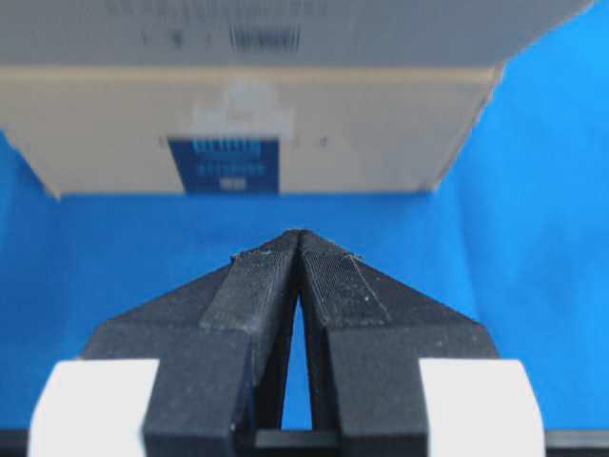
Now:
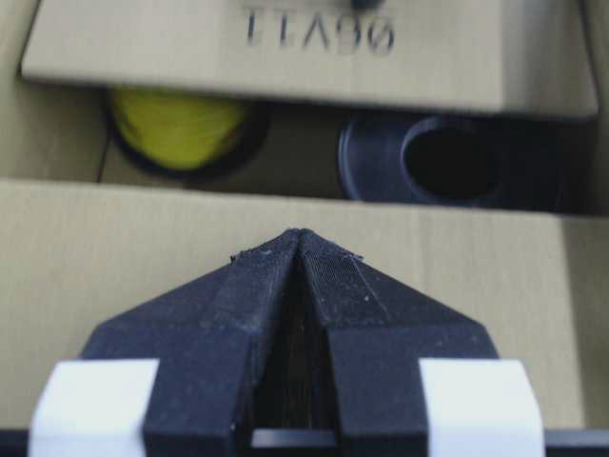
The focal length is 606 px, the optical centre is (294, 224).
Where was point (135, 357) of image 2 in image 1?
on the gripper
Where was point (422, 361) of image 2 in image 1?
on the gripper
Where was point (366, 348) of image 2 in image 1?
on the gripper
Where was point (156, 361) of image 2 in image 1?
on the gripper
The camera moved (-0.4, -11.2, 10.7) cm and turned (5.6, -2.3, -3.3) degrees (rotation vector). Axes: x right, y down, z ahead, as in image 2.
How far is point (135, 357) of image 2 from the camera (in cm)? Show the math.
In image 1: it moves with the camera, so can't triangulate
Depth by eye: about 7.2 cm
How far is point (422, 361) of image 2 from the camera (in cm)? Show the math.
In image 1: it moves with the camera, so can't triangulate
Depth by eye: about 7.2 cm
